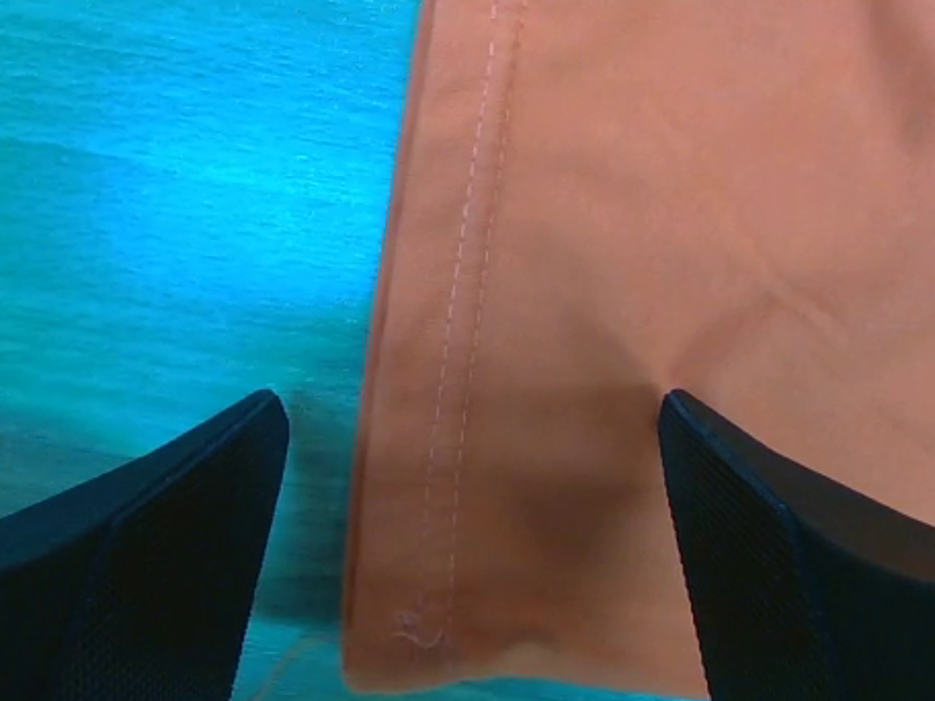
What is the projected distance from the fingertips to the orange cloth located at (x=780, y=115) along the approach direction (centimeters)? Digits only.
5.1

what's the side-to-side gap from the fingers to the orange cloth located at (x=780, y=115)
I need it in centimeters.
6.2 right

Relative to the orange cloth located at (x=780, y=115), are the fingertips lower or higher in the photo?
lower

